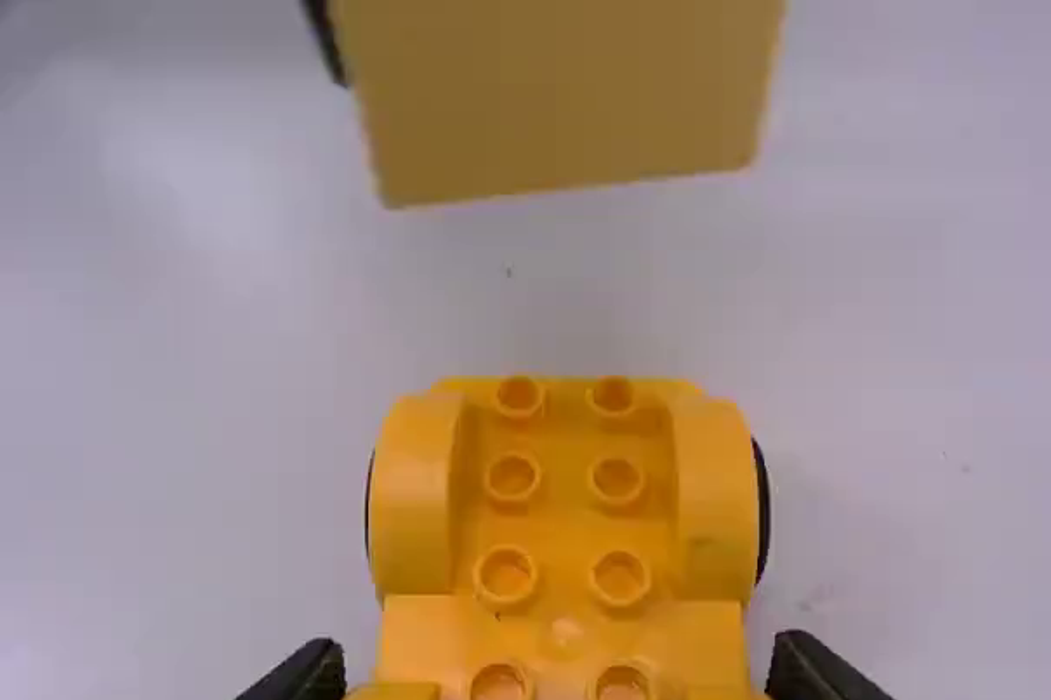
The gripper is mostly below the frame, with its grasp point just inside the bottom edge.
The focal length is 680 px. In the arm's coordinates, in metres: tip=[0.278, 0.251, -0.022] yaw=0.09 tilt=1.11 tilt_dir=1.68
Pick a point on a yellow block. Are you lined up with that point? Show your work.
Yellow block: at (489, 96)
Spot straight below the gripper: (562, 674)
Offset right in the image ≈ -0.001 m
Offset up in the image ≈ 0.017 m
Image right, in the arm's axes = (cos(yaw), sin(yaw)) = (cos(0.09), sin(0.09)) = (0.996, 0.090)
Image up, in the arm's axes = (-sin(yaw), cos(yaw)) = (-0.090, 0.996)
Move = offset right × image right + offset up × image up = -0.001 × (0.996, 0.090) + 0.017 × (-0.090, 0.996) = (-0.003, 0.017) m
Goal = tip + move = (0.278, 0.251) + (-0.003, 0.017) = (0.275, 0.268) m
Length of the move = √((-0.003)² + 0.017²) = 0.017 m
Lined up (within 0.02 m)? 0.017 < 0.02, so yes
